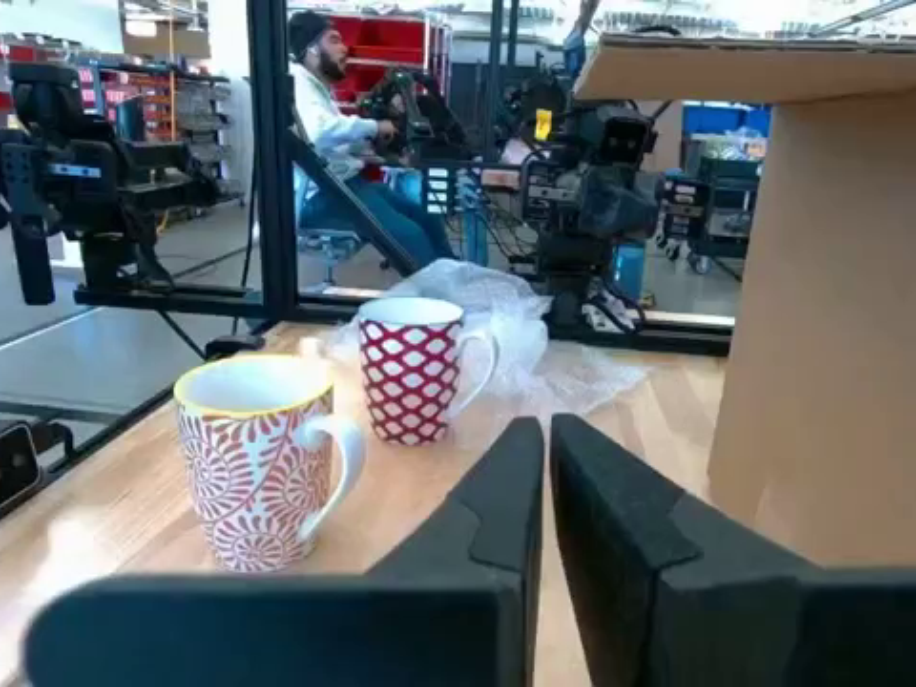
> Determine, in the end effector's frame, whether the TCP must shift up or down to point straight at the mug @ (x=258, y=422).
You'd move down.
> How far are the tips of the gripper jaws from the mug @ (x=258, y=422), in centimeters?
About 24.3 cm from the mug @ (x=258, y=422).
